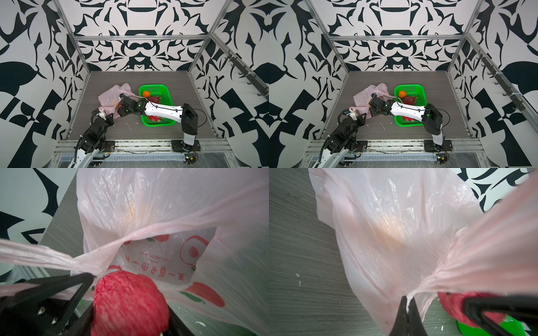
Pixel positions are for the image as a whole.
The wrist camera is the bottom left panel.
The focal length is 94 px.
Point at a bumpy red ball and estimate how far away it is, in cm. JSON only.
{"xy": [128, 307], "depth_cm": 6.8}
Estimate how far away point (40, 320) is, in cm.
9.8
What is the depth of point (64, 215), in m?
0.334
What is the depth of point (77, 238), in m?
0.305
